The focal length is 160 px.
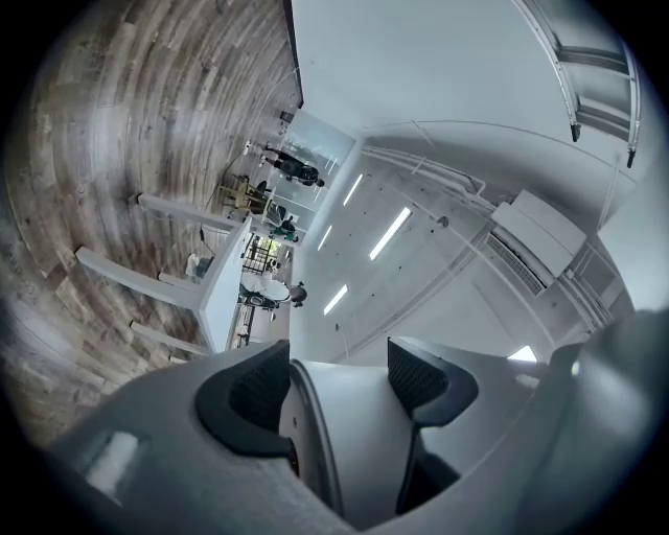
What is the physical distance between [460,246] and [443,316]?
1137 millimetres

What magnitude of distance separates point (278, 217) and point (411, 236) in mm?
2751

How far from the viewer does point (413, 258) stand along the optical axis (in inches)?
117.64

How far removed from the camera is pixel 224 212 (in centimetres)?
210.3

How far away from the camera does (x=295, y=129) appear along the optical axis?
13.890 feet

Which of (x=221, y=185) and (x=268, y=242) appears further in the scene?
(x=268, y=242)

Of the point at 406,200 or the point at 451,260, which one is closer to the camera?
the point at 451,260

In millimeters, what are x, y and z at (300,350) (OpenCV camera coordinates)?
(-1034, 2538, 4237)

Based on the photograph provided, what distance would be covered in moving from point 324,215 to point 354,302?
3.923 m

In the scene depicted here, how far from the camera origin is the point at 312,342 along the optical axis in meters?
4.590

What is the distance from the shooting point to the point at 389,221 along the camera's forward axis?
13.406 ft

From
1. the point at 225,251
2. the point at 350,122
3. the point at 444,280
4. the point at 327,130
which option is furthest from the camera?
the point at 327,130

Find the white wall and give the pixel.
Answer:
[418, 73]

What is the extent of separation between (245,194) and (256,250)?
543.1 cm

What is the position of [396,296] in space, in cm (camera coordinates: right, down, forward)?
(124.3, 65.6, 307.6)

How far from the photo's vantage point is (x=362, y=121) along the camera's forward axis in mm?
3147

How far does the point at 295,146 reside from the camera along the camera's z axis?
182.88 inches

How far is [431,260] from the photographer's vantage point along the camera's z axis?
2.588 m
